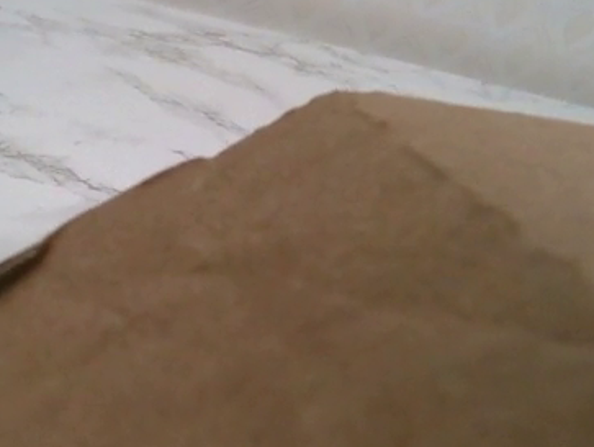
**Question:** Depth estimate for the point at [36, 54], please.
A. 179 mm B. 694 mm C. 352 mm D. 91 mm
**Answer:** C.

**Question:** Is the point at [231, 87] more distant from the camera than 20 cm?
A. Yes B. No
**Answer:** A.

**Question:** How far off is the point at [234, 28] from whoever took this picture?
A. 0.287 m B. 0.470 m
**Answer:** B.

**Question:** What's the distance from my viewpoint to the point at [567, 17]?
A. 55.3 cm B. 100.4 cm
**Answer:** A.

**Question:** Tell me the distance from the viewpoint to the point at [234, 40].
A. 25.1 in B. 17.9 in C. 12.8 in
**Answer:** B.

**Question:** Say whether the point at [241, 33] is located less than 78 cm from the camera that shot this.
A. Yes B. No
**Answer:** A.

